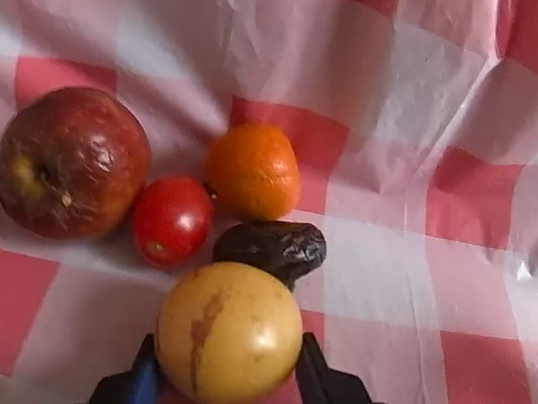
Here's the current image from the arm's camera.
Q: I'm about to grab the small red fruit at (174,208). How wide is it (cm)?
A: 3.1 cm
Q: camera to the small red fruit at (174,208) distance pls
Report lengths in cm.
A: 13.9 cm
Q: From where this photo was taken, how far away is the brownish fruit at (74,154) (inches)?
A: 4.7 in
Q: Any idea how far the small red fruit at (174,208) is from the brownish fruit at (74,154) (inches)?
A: 1.7 in
